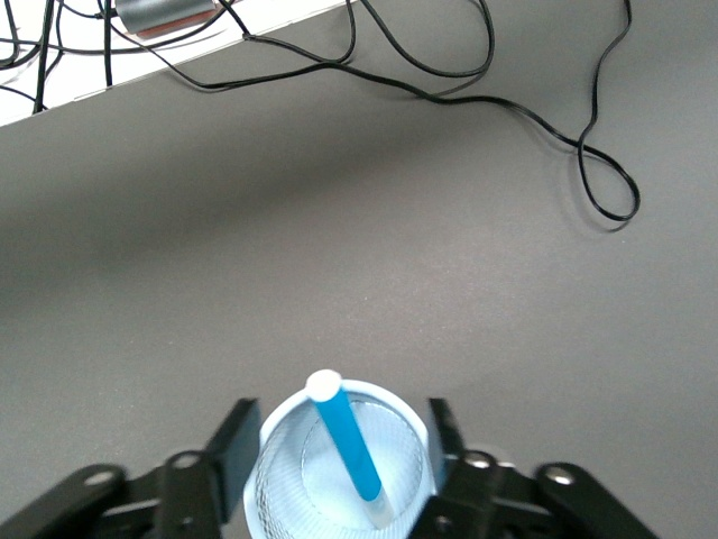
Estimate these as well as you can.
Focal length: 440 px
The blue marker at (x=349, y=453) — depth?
21.5cm

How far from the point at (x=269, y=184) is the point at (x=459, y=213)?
15.8cm

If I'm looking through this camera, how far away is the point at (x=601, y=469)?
27.4cm

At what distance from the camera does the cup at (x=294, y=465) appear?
25.7cm

